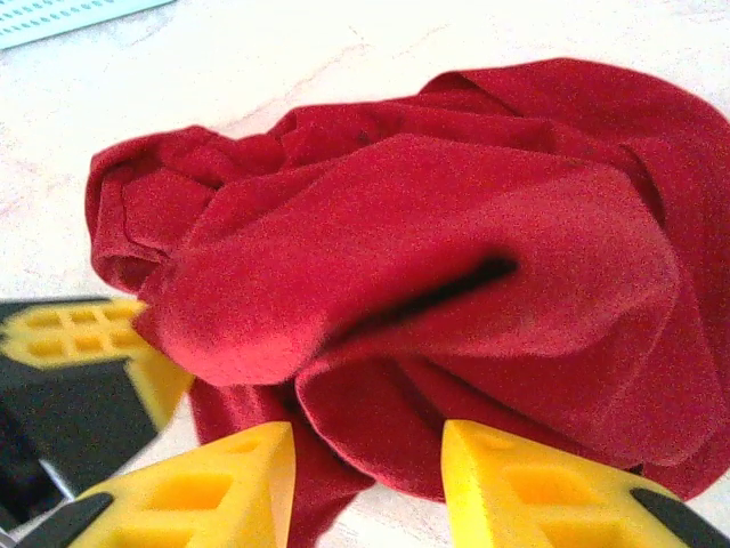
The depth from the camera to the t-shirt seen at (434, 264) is 4.2 inches.
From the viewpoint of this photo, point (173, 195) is 10.2 inches away.
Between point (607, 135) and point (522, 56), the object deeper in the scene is point (522, 56).
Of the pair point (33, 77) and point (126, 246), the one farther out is point (33, 77).
